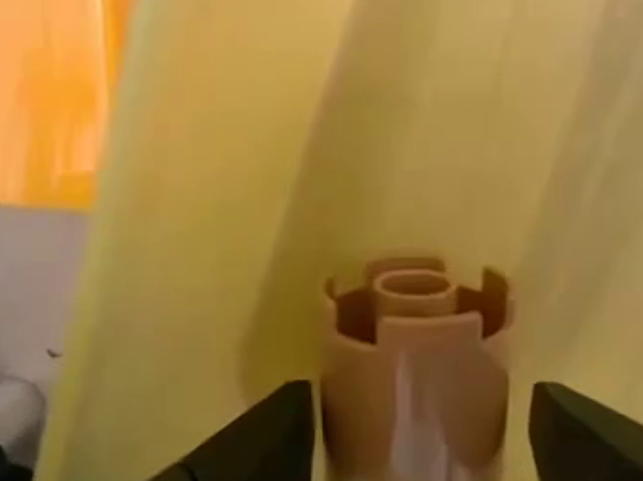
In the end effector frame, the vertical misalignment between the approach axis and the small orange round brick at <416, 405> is 9 mm up.
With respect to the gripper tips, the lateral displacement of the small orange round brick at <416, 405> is 3 mm left.
